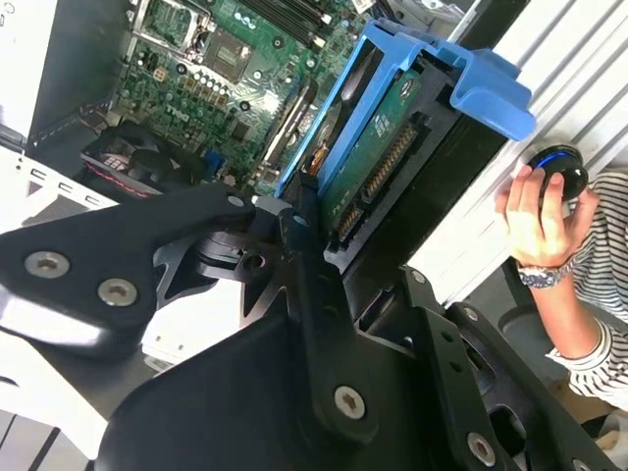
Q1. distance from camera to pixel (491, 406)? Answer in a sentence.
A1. From where the picture was taken, pixel (491, 406) is about 9.8 cm away.

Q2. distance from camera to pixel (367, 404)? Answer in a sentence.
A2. From where the picture was taken, pixel (367, 404) is about 6.5 cm away.

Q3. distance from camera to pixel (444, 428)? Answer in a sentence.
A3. From where the picture was taken, pixel (444, 428) is about 6.9 cm away.

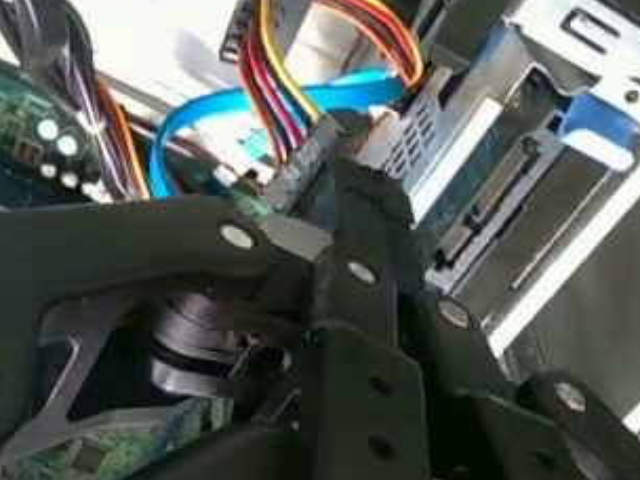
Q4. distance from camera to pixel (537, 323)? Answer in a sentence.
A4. From where the picture was taken, pixel (537, 323) is about 32.8 cm away.

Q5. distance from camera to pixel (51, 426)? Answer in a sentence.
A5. From where the picture was taken, pixel (51, 426) is about 9.6 cm away.

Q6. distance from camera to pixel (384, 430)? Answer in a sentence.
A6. From where the picture was taken, pixel (384, 430) is about 8.5 cm away.

